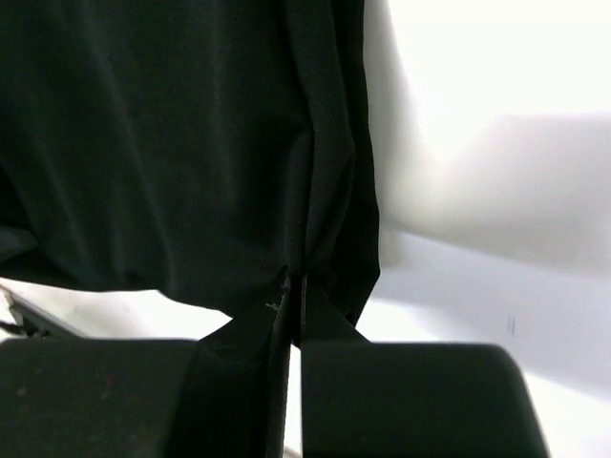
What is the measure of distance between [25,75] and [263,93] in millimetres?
139

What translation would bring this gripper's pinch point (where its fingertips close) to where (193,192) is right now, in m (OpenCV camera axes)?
(-0.049, -0.034, 0.020)

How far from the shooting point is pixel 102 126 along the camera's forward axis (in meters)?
0.185

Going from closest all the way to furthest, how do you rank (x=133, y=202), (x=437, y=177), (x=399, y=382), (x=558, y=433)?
1. (x=399, y=382)
2. (x=437, y=177)
3. (x=558, y=433)
4. (x=133, y=202)

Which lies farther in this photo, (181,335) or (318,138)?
(181,335)

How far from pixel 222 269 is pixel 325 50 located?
106 mm

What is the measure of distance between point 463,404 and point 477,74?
0.111 m

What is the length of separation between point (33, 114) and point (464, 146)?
0.212 m

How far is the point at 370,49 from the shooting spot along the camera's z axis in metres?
0.127

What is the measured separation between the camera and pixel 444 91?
12.1 cm

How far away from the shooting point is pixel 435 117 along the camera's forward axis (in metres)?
0.127

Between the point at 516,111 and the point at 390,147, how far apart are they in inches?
1.68

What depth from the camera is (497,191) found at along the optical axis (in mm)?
128

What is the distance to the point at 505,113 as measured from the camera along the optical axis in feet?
0.380

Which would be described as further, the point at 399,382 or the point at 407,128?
the point at 407,128

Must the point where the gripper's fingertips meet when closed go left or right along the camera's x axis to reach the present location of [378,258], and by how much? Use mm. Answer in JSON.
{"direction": "right", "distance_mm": 32}

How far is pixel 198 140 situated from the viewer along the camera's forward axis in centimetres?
15.7

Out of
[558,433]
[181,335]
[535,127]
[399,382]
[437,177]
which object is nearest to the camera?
[399,382]

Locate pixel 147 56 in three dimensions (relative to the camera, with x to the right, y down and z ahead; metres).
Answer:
(-0.067, -0.068, 0.149)

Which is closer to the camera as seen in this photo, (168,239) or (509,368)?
(509,368)

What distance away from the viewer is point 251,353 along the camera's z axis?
0.068 m

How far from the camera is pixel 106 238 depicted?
214 millimetres

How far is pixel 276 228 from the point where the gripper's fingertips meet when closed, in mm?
23

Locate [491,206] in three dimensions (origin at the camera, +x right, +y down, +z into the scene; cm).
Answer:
(6.2, -0.7, 13.1)

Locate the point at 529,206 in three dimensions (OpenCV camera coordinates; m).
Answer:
(0.072, -0.007, 0.125)

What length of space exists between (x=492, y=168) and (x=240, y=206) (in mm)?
97

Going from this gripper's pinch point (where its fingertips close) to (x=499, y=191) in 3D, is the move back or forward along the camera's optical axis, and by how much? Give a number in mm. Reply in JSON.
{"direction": "back", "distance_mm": 22}
